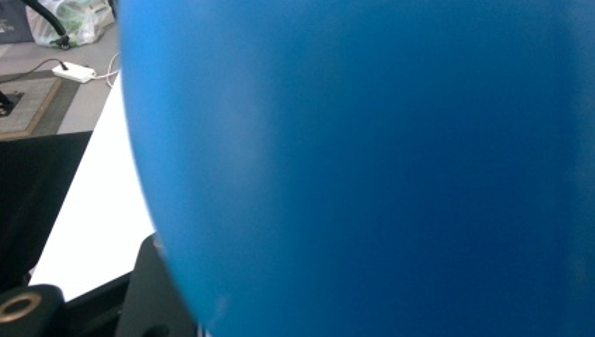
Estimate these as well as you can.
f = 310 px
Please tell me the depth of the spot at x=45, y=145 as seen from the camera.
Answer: 42.0 cm
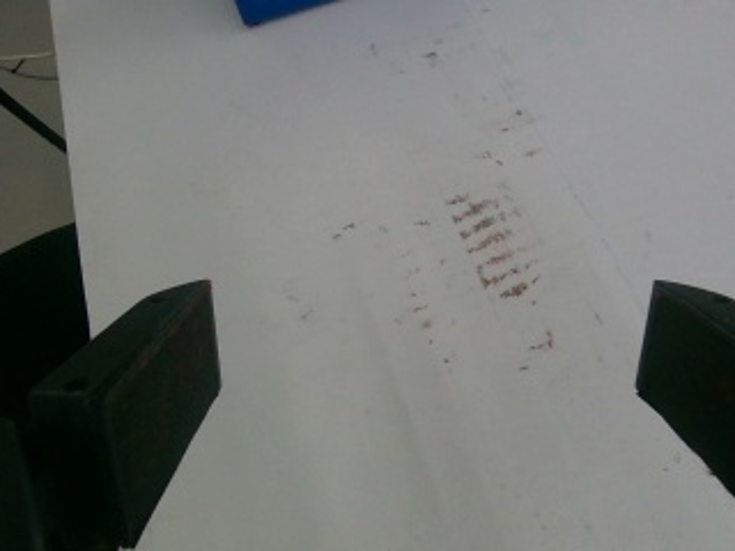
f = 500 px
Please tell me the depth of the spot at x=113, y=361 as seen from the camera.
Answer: 6.8 cm
